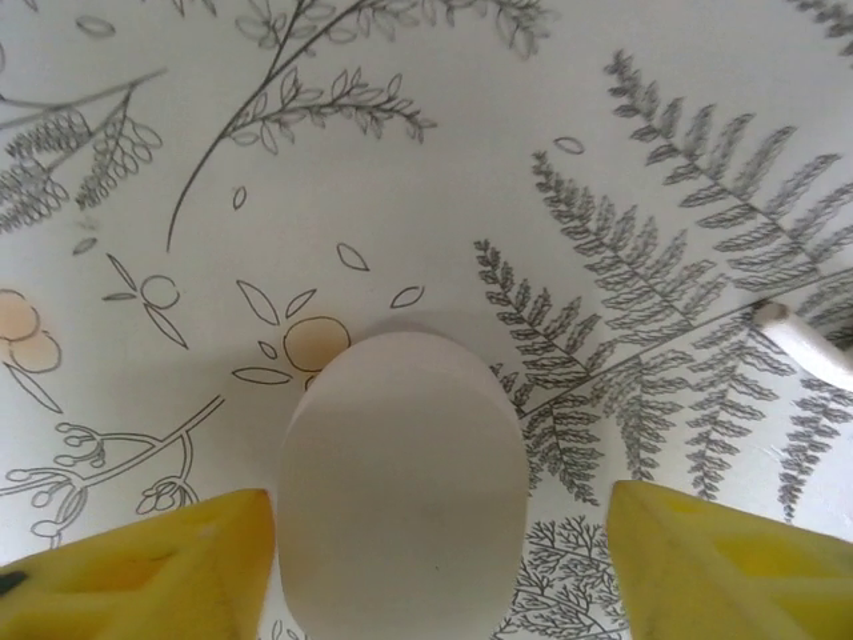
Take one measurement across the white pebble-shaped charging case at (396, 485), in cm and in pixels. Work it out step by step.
Actual size ≈ 3.8 cm
Endpoints: (277, 485), (528, 485)
Size in the image = 528 - 277 = 251 px
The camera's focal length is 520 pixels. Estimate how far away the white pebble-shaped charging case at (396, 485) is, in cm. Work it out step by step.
Distance from the camera = focal length · actual size / size in the image = 520 · 3.8 / 251 = 7.9 cm
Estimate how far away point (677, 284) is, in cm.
9.7
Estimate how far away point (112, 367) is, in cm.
10.0
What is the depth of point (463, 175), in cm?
9.1
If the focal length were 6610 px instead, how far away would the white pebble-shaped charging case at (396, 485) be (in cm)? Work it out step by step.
Distance from the camera = focal length · actual size / size in the image = 6610 · 3.8 / 251 = 100.1 cm
